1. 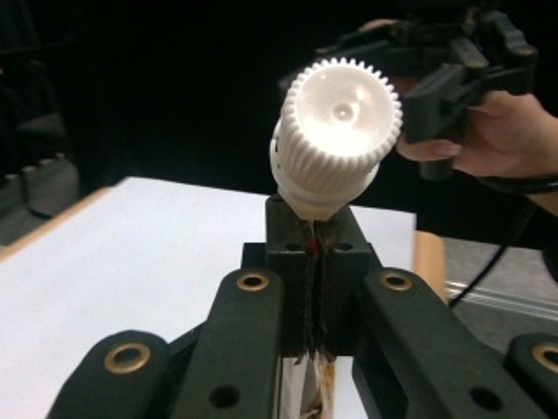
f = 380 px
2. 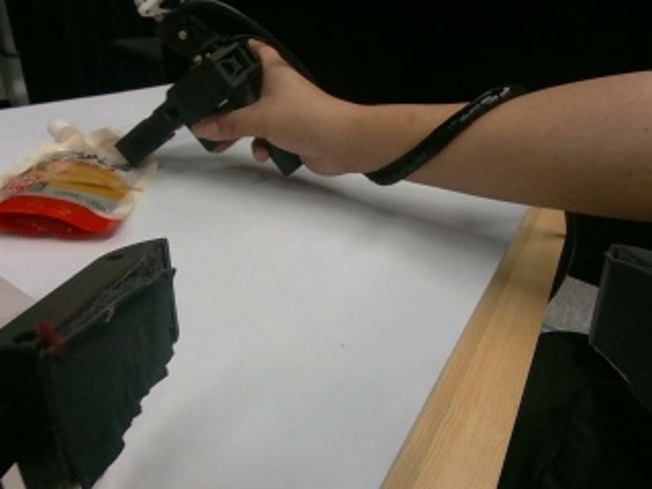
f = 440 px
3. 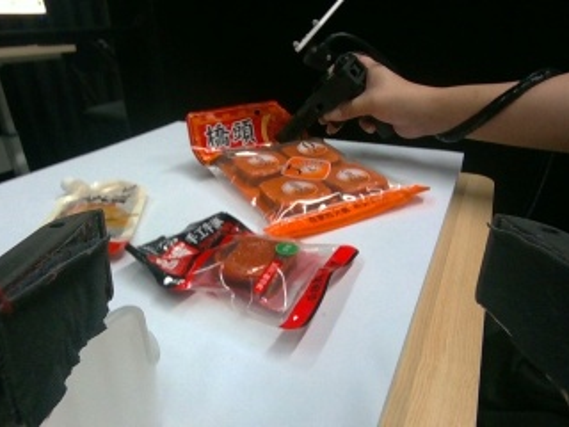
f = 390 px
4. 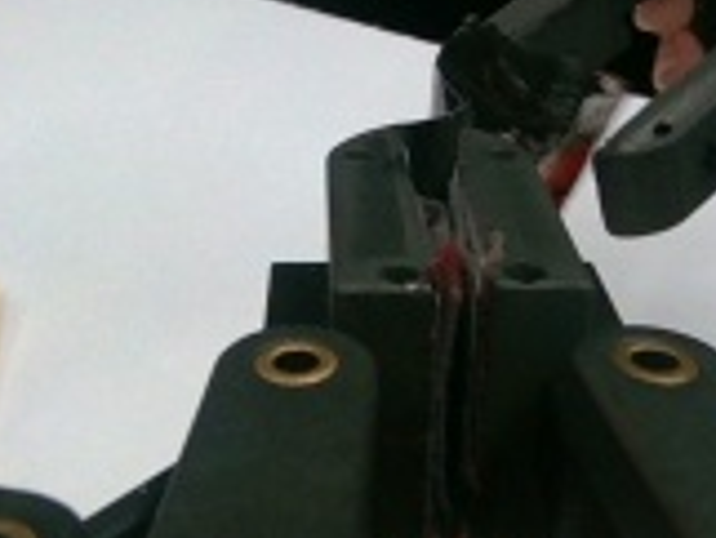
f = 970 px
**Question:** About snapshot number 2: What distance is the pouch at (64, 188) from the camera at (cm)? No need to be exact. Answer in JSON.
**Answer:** {"result_cm": 30}

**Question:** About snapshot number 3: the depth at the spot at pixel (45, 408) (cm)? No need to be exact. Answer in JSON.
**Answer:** {"result_cm": 6}

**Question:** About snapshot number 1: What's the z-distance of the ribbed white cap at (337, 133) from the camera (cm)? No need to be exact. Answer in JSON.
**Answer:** {"result_cm": 7}

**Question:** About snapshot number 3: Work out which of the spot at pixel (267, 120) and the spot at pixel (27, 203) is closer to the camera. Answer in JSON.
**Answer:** {"result": "spot at pixel (27, 203)"}

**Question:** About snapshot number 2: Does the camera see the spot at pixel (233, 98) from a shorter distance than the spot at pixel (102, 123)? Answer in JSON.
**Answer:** {"result": true}

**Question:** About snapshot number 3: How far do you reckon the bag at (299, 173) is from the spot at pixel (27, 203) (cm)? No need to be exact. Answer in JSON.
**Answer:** {"result_cm": 30}

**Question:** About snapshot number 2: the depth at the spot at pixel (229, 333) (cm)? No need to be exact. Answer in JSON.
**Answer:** {"result_cm": 23}

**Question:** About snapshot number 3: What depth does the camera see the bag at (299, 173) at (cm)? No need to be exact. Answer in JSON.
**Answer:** {"result_cm": 42}

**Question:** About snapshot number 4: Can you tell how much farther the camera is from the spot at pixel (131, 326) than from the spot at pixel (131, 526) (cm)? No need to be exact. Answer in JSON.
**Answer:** {"result_cm": 30}

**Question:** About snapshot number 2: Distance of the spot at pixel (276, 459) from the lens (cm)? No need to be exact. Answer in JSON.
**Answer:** {"result_cm": 18}

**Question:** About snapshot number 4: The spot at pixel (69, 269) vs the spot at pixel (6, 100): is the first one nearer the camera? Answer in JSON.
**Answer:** {"result": true}

